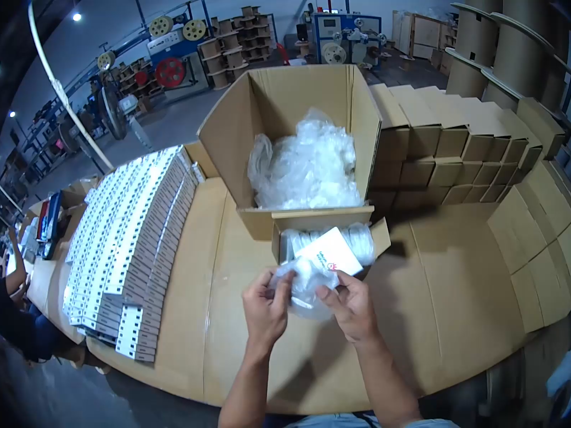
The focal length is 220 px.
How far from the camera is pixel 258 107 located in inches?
23.52

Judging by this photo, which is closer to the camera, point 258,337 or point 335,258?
point 258,337

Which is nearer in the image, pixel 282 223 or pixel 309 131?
pixel 282 223

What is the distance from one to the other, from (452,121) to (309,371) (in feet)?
2.303

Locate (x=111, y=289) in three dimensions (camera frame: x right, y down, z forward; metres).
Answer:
(-0.450, 0.191, 0.408)

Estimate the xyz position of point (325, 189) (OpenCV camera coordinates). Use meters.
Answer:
(0.110, -0.066, 0.595)

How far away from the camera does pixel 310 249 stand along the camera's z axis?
0.370 meters

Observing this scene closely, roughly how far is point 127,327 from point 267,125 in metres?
0.743

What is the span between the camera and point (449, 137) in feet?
1.409

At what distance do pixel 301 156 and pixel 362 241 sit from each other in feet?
0.953

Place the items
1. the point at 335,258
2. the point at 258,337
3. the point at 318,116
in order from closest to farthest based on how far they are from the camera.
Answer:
the point at 258,337
the point at 335,258
the point at 318,116

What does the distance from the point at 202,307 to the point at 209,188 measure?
0.453 meters

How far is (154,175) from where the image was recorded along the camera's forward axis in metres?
0.642

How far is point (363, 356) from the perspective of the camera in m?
0.278

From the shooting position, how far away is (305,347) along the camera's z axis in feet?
1.465

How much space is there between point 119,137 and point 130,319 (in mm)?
1414

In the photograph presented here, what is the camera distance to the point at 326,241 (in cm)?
36.2

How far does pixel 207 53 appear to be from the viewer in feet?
11.320

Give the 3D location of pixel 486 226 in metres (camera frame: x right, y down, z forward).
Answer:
(0.684, 0.043, 0.513)

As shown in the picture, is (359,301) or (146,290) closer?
(359,301)

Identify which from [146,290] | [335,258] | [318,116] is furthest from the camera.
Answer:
[318,116]

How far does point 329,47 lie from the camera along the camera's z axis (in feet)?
9.684

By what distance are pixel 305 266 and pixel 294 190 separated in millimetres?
304
